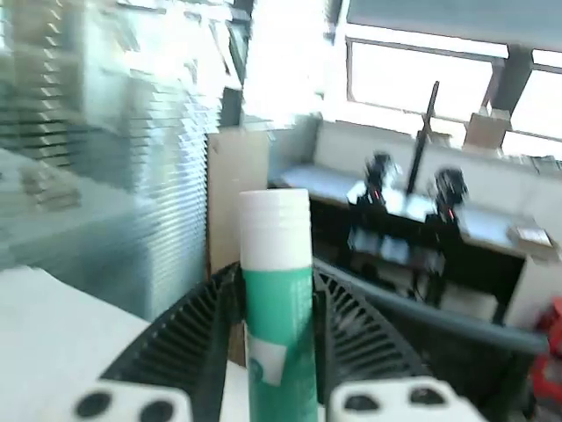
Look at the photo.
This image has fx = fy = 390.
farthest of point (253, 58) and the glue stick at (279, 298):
point (253, 58)
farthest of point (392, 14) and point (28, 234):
point (392, 14)
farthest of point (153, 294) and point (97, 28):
point (153, 294)
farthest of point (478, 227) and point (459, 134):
point (459, 134)
